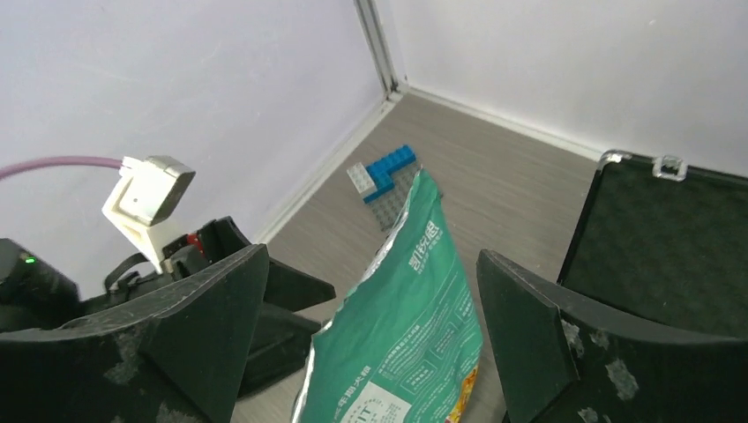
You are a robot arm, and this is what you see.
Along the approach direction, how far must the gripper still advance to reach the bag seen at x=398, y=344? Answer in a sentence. The fingertips would draw even with the bag seen at x=398, y=344 after a forward move of 0.028 m.
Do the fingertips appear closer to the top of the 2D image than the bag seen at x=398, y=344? Yes.
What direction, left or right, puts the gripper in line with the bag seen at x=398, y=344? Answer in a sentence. Relative to the end effector, the bag seen at x=398, y=344 falls on the right.
